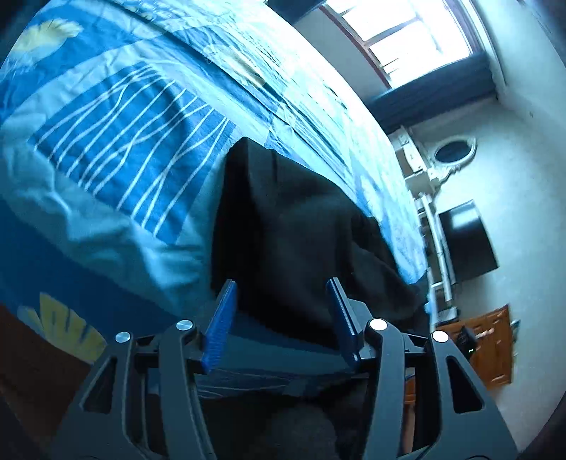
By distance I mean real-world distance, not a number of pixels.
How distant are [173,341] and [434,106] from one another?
12.290 feet

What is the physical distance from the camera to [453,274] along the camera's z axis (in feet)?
4.981

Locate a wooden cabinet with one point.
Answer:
(492, 347)

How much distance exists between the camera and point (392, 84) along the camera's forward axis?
2.427 metres

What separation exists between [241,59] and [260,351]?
1.376 ft

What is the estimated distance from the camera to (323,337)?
180 mm

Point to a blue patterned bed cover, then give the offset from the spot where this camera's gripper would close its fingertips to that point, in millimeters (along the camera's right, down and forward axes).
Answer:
(124,124), offset (-122, -115, -10)

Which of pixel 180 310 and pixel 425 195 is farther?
pixel 425 195

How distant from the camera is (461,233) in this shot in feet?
5.381

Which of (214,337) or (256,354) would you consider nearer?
(214,337)

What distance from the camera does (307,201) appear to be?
0.212 metres

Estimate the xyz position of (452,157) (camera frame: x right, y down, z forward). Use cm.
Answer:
(237.5, -99.1, 224.2)

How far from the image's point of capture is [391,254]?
0.420 m

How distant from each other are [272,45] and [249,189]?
56.9 centimetres

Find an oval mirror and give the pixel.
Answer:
(455, 152)

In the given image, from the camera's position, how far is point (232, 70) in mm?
262

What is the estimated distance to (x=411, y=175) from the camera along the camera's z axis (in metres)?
2.216

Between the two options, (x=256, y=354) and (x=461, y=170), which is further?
(x=461, y=170)

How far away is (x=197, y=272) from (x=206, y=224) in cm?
3.7

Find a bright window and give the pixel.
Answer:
[407,35]

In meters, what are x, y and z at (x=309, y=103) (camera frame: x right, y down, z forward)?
(0.061, -0.285, 0.438)

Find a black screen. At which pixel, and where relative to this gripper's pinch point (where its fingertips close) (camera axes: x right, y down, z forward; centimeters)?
[467,241], offset (180.1, 8.9, 142.5)
